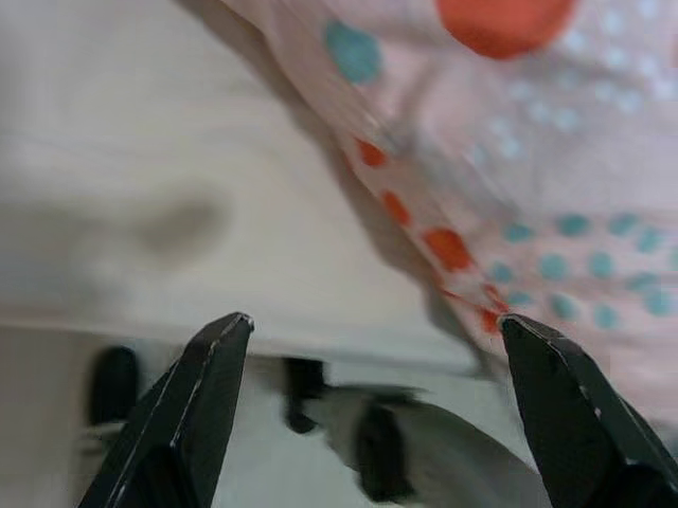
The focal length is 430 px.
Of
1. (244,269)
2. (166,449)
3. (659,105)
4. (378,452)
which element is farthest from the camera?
(378,452)

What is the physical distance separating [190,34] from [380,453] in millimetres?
340

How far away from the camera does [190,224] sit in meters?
0.228

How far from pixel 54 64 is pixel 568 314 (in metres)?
0.294

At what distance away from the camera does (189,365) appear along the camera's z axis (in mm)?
83

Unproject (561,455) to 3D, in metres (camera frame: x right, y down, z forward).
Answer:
(0.043, 0.039, 0.083)

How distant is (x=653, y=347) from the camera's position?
0.831 ft

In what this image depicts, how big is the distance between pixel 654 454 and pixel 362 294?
0.223 meters

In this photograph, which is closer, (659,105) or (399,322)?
(659,105)

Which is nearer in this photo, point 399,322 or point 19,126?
point 19,126

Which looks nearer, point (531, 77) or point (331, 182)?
point (531, 77)

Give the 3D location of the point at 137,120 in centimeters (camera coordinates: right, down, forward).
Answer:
(-10.1, -6.6, 21.1)

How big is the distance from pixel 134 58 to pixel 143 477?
0.204 m

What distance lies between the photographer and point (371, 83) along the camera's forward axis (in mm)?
196

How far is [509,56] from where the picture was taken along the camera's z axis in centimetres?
17.6

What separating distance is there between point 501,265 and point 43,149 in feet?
0.772

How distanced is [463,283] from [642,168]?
0.103m

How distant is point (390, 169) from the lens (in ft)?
0.738

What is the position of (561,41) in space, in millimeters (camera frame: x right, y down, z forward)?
(86, -83, 168)

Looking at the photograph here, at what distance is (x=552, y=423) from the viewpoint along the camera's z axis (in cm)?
8.7

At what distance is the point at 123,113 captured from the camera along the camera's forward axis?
20.8cm

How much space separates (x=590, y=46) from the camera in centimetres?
16.9

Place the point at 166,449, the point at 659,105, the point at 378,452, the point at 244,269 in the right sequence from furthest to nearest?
the point at 378,452 → the point at 244,269 → the point at 659,105 → the point at 166,449
